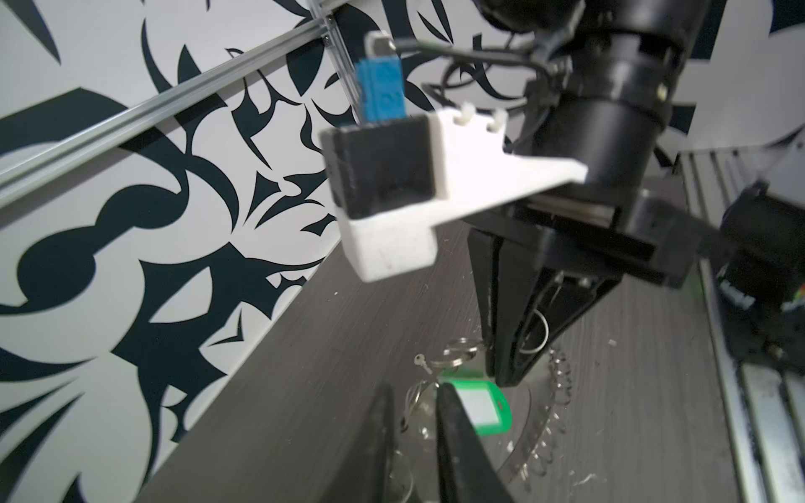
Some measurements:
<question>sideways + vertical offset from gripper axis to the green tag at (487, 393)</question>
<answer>Move the gripper 0.040 meters right and 0.045 meters down.</answer>
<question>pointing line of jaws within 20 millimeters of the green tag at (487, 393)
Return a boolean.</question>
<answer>False</answer>
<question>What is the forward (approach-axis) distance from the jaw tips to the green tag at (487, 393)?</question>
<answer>The green tag at (487, 393): 0.036 meters.</answer>
